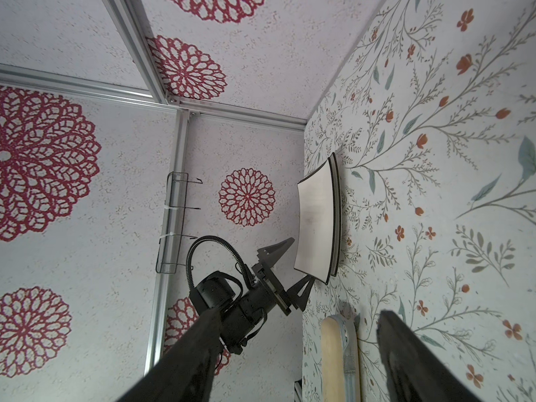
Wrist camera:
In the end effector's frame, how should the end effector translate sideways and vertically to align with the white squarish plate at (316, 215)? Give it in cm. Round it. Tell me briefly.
The gripper should go 4 centimeters right and 17 centimeters down.

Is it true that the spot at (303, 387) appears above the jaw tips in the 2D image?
No.

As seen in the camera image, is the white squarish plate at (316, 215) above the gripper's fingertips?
Yes.

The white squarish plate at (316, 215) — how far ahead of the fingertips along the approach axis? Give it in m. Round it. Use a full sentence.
Along the tool axis, the white squarish plate at (316, 215) sits beyond the tool tip by 0.37 meters.

